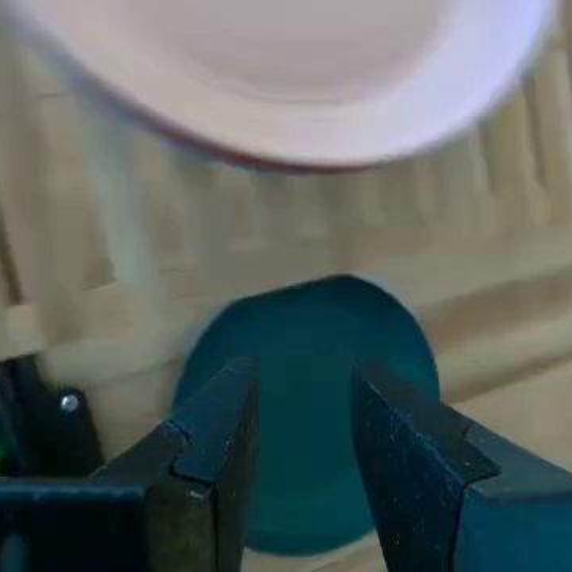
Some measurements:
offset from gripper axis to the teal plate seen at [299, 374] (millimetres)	15 right, 130 down
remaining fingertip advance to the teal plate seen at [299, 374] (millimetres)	236
